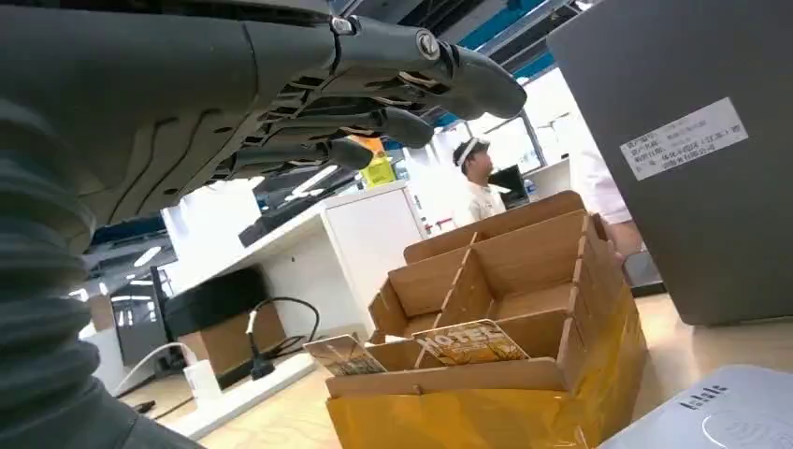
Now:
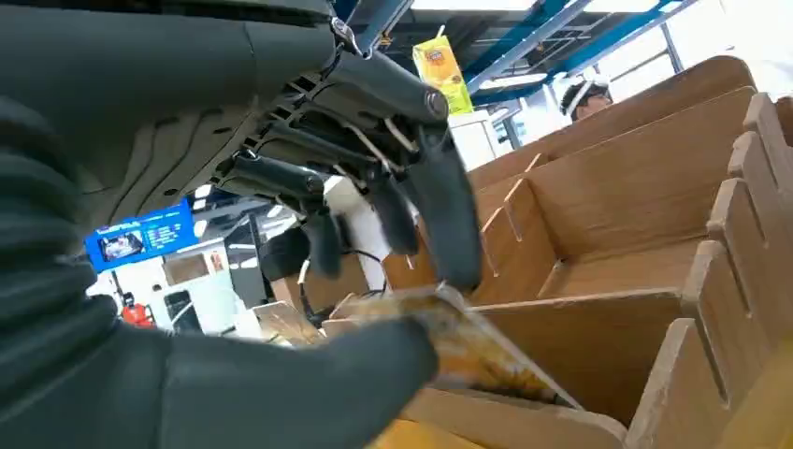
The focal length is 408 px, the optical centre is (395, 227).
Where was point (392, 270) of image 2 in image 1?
[377, 313]
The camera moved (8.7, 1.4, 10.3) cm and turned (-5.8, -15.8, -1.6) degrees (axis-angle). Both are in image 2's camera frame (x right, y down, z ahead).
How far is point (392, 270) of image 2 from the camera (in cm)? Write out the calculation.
Same point in image 1: (377, 313)
Lens distortion: small
Without the rotation = (377, 313) rotated by (5.8, 15.8, 1.6) degrees = (489, 273)
Disparity in x = 489 - 392 = 97 px
Pixels from centre = 489 - 395 = 94 px
Depth = (focal length * move right - pixels from centre * move ahead) / disparity = (408 * 8.7 - 94 * 10.3) / 97 = (3549.6 - 968.2) / 97 = 2581.4 / 97 = 26.6 cm
